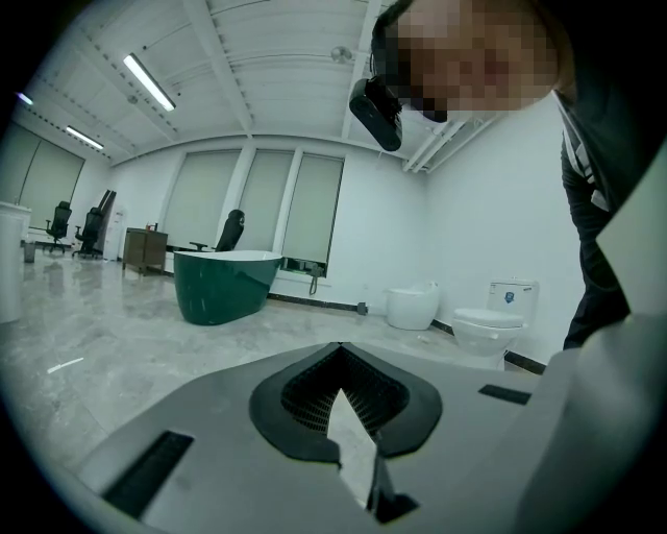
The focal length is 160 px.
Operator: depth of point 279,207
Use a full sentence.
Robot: Point 279,207 has a depth from the camera of 2.416 m.
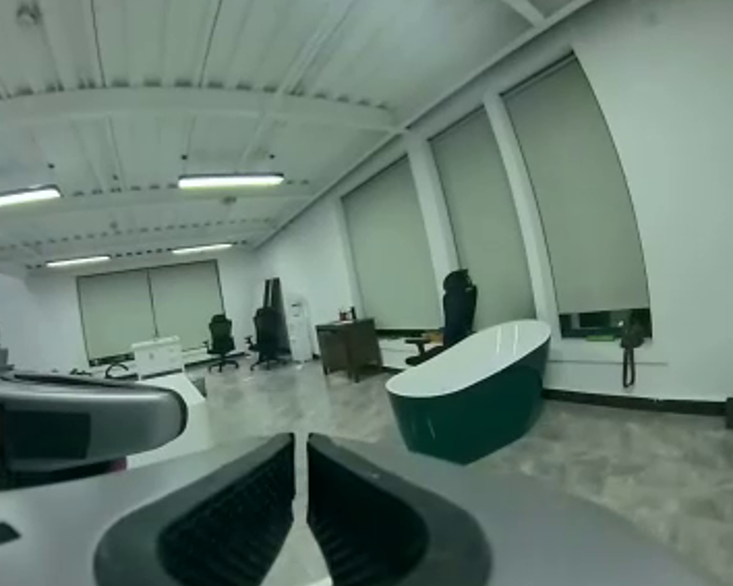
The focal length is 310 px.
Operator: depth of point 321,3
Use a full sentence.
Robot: Point 321,3 has a depth from the camera of 1.484 m.
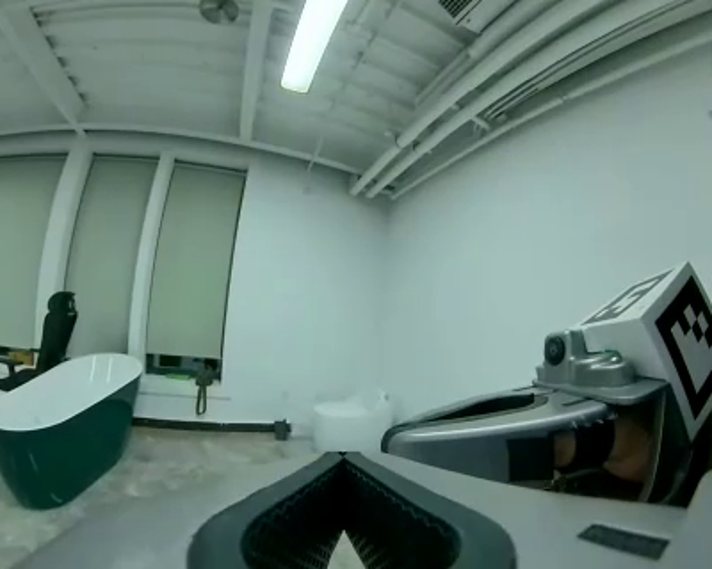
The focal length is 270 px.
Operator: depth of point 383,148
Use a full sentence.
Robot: Point 383,148 has a depth from the camera of 2.582 m.
